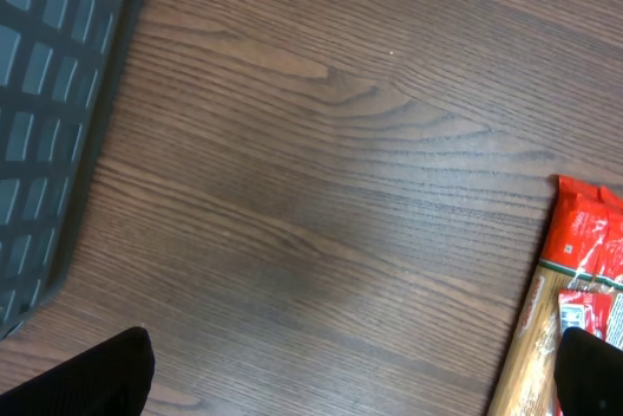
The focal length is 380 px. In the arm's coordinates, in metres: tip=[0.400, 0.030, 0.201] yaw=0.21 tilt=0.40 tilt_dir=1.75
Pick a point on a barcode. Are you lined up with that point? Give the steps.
Barcode: pixel (571, 311)
Where the gripper would land: (342, 241)
Error right in the image ~ 0.162 m
Error up in the image ~ -0.044 m
Image right, in the arm's axes = (cos(yaw), sin(yaw)) = (cos(0.21), sin(0.21)) = (0.978, 0.208)
Image up, in the arm's axes = (-sin(yaw), cos(yaw)) = (-0.208, 0.978)
Move = error right * image right + error up * image up = 0.162 * (0.978, 0.208) + (-0.044) * (-0.208, 0.978) = (0.168, -0.009) m
Goal = tip + move = (0.400, 0.030) + (0.168, -0.009) = (0.568, 0.021) m
Distance to move = sqrt(0.168**2 + (-0.009)**2) = 0.168 m
Lined up (within 0.02 m)? 0.168 >= 0.02, so no
